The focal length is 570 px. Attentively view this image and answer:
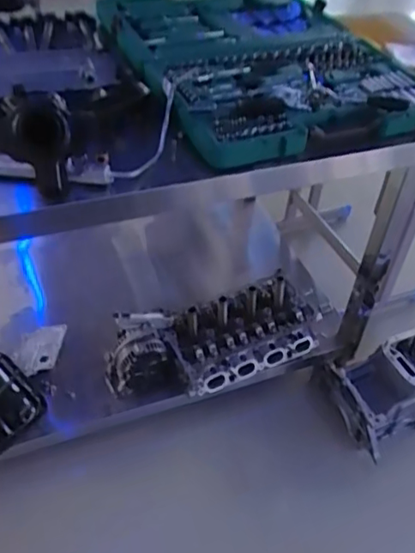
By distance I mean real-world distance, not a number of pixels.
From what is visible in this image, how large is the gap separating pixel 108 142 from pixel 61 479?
3.370 ft

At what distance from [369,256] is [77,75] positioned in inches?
32.46

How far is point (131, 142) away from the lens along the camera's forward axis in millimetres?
1001

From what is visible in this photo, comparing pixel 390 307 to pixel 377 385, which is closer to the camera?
pixel 377 385

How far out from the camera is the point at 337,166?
109.5 cm

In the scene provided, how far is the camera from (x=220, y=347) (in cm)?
144.6

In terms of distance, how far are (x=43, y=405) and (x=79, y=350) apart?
17.2 cm

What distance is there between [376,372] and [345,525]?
442 mm

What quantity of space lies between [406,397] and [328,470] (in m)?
0.322

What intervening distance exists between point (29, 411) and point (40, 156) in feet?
2.309

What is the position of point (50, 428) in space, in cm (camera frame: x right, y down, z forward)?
(-37.5, 36.4, 138.2)

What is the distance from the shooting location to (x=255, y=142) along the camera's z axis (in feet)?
3.240

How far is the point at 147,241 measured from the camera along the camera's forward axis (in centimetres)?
187.6

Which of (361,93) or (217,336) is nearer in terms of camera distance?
(361,93)

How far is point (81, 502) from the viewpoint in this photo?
1.601m

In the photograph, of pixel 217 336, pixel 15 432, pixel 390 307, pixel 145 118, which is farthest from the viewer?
pixel 390 307

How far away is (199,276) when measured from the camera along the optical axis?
191.9cm

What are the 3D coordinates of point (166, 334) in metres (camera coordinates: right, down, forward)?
(-0.102, 0.145, 1.441)

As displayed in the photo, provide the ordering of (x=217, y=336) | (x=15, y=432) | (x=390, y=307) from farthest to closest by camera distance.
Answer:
(x=390, y=307)
(x=217, y=336)
(x=15, y=432)

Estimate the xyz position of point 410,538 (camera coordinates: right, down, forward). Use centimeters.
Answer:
(55.2, 71.3, 153.8)

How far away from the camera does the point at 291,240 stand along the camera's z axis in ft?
6.766

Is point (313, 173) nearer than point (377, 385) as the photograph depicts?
Yes

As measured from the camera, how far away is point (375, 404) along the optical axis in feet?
4.852
